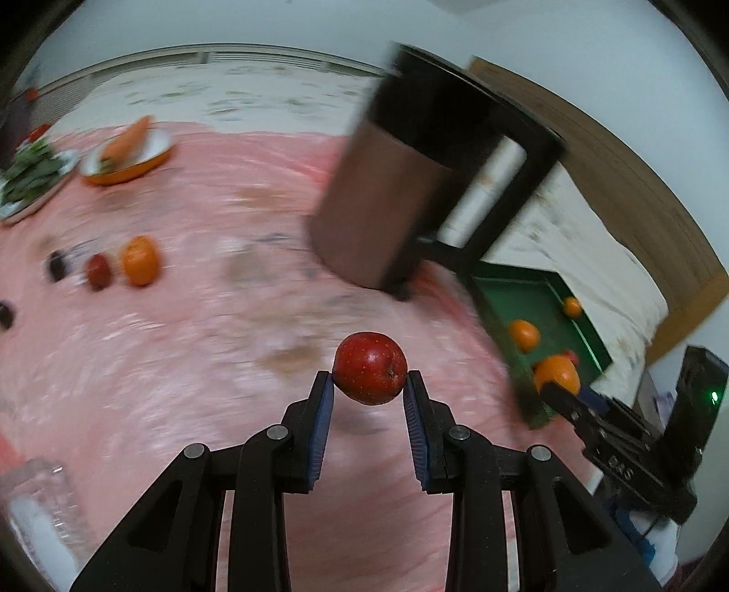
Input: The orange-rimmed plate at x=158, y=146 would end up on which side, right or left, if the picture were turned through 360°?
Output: left
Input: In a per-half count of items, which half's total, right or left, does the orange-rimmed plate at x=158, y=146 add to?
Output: left
